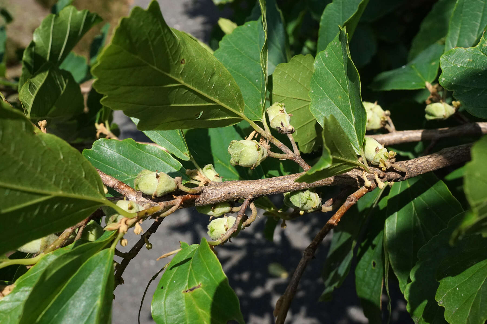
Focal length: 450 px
[request] Checking: how far is the fuzzy seed capsule at column 246, row 153 from my camera right now?
Options: 219 mm | 151 mm
[reply] 151 mm
[request] From where this photo was taken, how far away is the small green fruit at column 154, row 183?
Options: 255 mm | 78 mm | 141 mm
[reply] 141 mm
[request] camera to the green leaf at column 338, row 91 longer than camera to the point at column 2, row 139?
Options: Yes | No
[reply] Yes
